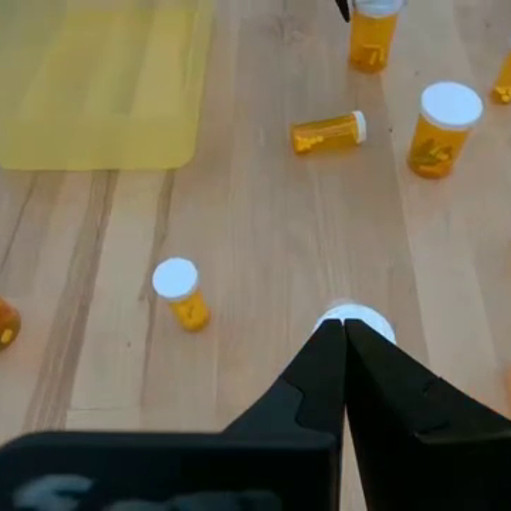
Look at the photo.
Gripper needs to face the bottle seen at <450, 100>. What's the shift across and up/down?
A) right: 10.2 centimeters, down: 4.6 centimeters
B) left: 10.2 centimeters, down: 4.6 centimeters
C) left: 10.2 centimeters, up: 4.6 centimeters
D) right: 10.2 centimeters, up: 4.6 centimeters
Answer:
D
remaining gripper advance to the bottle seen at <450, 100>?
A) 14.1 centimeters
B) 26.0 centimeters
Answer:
B
